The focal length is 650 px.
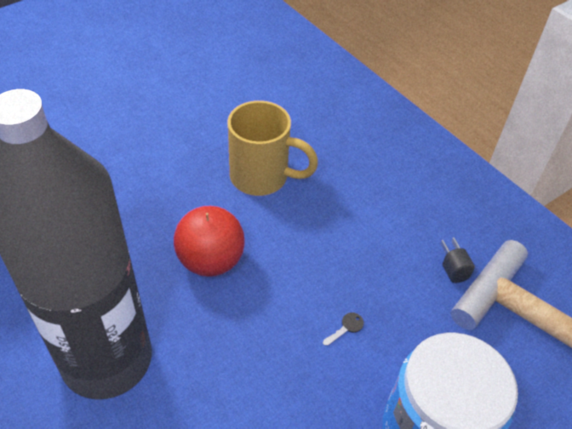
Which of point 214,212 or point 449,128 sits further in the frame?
point 449,128

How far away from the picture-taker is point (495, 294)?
2.138 feet

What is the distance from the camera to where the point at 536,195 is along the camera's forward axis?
1.529 metres

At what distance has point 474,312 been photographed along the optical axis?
2.072 feet

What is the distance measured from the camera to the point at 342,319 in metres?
0.645

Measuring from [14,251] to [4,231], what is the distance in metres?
0.016

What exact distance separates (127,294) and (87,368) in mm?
86

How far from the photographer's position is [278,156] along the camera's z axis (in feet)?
2.328

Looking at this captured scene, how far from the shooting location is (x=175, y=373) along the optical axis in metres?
0.603

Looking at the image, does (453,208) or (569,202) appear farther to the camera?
(569,202)

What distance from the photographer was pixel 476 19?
2.129 metres

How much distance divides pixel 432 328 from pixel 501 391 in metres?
0.155

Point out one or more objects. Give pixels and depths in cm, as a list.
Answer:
- jar (452,386): 49.5 cm
- key (347,326): 64.1 cm
- bottle (65,249): 41.4 cm
- charger (457,263): 66.2 cm

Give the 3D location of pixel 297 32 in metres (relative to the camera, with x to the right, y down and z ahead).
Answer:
(0.017, -0.266, 0.953)

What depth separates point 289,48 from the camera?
0.929 m

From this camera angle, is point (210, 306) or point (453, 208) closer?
point (210, 306)

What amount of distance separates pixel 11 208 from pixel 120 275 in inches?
4.26

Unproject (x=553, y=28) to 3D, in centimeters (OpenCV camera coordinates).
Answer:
(50.7, -35.3, 126.2)
